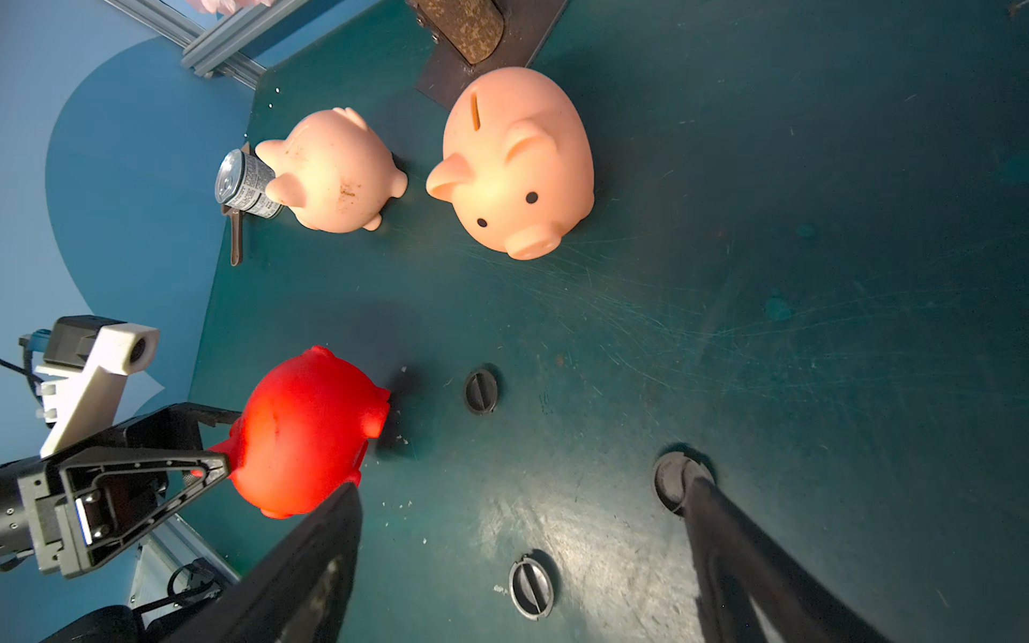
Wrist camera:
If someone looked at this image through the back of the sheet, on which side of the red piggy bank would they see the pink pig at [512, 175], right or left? left
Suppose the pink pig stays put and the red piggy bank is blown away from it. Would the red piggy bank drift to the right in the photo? no
